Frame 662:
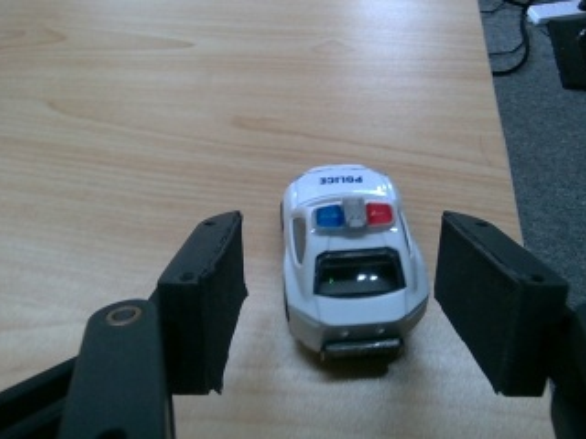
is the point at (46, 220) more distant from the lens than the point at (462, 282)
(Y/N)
Y
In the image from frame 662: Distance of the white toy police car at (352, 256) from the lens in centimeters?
10.5 cm
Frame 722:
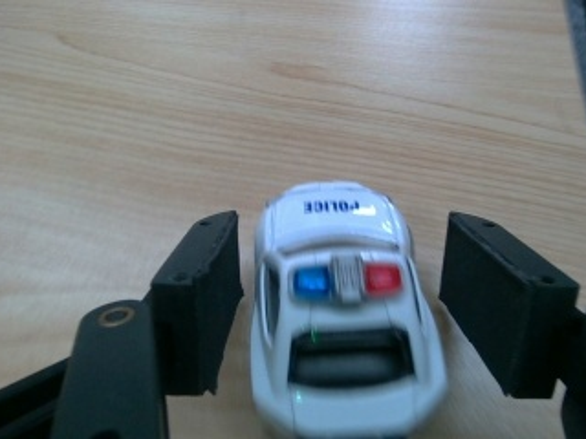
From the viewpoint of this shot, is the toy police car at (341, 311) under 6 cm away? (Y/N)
N
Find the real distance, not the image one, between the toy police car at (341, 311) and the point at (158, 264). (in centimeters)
6.2 cm
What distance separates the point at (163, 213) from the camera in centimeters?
12.7 cm
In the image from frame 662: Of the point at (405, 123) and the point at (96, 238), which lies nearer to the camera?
the point at (96, 238)
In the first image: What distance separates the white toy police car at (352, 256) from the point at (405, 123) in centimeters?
9.3 cm
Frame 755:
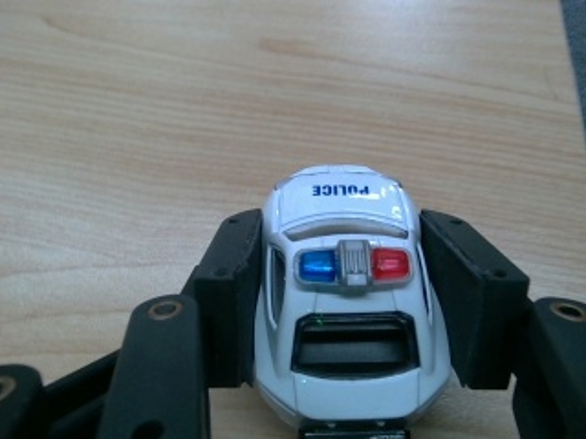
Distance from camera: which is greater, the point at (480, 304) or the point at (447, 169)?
the point at (447, 169)
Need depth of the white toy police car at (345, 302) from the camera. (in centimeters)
8.0 cm
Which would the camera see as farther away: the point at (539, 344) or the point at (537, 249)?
the point at (537, 249)
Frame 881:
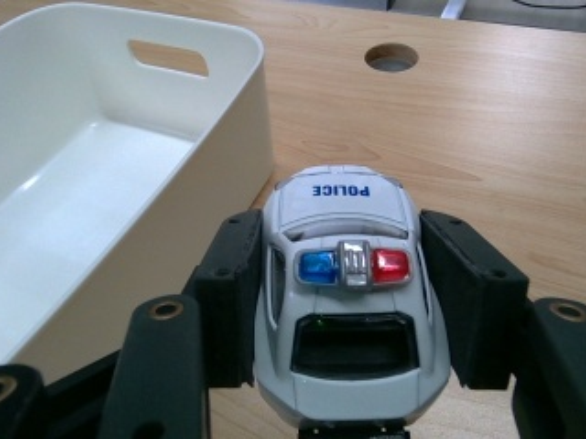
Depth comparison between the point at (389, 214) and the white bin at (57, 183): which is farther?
the white bin at (57, 183)
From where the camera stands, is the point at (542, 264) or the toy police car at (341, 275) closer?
the toy police car at (341, 275)
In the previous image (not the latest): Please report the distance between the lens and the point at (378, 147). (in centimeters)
13.3 cm
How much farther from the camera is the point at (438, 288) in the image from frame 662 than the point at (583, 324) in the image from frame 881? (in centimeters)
3.5 cm
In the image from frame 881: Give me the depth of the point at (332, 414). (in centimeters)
7.2 cm
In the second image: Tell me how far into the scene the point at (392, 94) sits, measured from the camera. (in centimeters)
14.7 cm
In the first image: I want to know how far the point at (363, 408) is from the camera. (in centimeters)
11.5 cm
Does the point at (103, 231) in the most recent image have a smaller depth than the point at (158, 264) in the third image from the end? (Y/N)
N
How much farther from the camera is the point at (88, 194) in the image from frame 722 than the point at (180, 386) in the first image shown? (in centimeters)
5.7 cm
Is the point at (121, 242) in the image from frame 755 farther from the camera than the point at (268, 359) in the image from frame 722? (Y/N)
Y
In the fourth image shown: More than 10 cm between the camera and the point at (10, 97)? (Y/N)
Y
